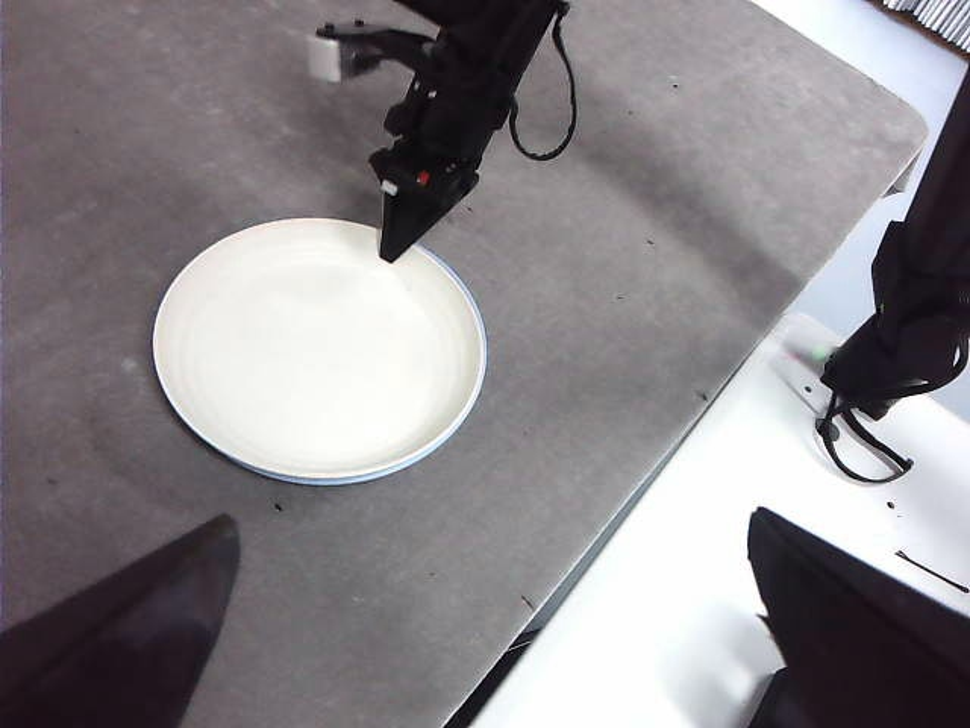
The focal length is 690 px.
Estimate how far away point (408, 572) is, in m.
0.407
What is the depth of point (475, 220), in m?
0.582
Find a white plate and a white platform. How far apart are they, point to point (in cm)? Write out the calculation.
White plate: pixel (311, 349), depth ≈ 47.3 cm
White platform: pixel (714, 577), depth ≈ 45.0 cm
Gap in the image plane ≈ 30.7 cm
Depth gap = 47.3 - 45.0 = 2.3 cm
Straight-line distance = sqrt(gap in the image plane^2 + depth gap^2) = sqrt(30.7^2 + 2.3^2) = 30.8 cm
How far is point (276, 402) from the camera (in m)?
0.444
